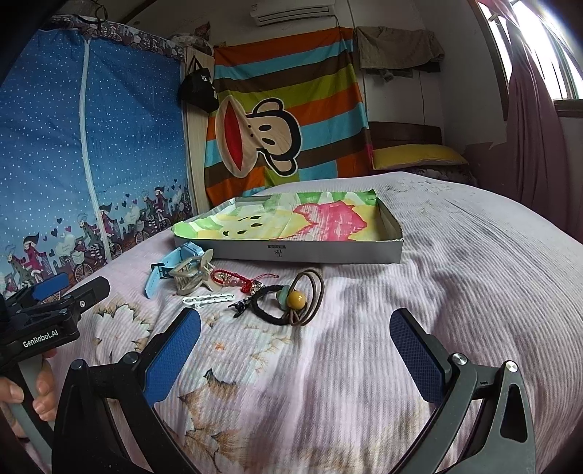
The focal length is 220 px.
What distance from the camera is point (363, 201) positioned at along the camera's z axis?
46.2cm

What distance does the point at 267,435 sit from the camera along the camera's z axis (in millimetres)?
106

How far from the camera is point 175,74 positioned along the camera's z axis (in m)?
0.995

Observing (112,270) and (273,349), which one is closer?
(273,349)

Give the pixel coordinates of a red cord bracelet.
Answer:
[233, 278]

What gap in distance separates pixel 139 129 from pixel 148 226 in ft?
1.676

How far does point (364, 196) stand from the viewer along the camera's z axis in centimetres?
47.0

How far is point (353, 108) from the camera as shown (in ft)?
4.670

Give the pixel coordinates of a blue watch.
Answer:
[171,264]

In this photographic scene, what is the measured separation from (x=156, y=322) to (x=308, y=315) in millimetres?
155

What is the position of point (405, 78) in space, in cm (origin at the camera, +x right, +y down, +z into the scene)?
(97.4, -145.3, 134.5)

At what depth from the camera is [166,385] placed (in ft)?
0.214

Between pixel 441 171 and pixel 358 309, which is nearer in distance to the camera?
pixel 358 309

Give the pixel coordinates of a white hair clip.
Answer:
(208,300)

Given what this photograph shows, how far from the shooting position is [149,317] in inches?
7.96

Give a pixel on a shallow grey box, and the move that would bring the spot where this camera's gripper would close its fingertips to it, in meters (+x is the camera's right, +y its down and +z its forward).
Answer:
[292,252], offset (-0.002, -0.029, 0.159)

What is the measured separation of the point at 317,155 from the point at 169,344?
169.9 cm

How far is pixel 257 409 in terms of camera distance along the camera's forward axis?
12.0cm

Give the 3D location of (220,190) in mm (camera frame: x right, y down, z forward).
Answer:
(-534, -409, 1554)

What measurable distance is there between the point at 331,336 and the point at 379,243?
13.3 cm
